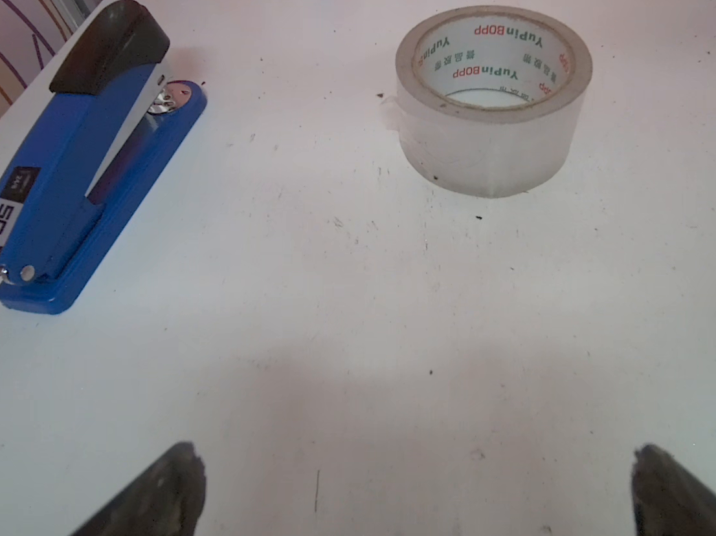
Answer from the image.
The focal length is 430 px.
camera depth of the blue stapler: 20 cm
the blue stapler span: 14 cm
